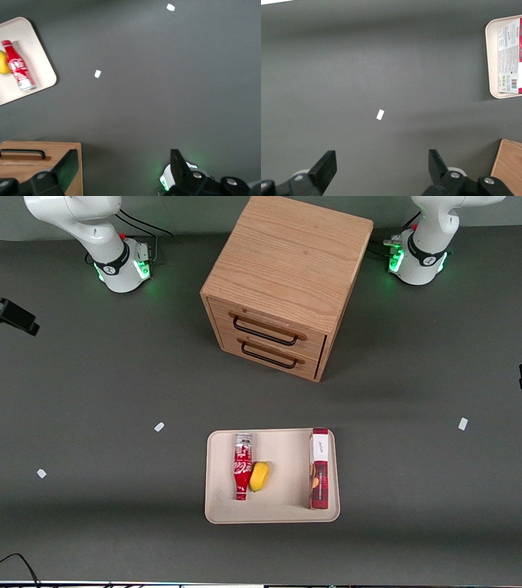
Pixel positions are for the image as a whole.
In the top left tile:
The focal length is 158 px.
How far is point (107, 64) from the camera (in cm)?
62.9
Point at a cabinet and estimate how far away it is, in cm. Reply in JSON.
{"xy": [41, 164], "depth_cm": 51.3}
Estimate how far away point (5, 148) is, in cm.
61.0
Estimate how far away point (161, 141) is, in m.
0.712
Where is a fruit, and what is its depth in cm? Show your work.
Pixel: (4, 64)
Endpoints: (5, 52), (5, 74)
Span in pixels = 74 - 52 = 22 px
Real span ~ 8.2 cm
Depth = focal length * real span / span in pixels = 158 * 8.2 / 22 = 58.9 cm
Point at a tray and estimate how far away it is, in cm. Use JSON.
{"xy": [43, 69], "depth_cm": 62.4}
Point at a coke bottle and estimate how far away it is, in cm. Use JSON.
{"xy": [18, 65], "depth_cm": 58.1}
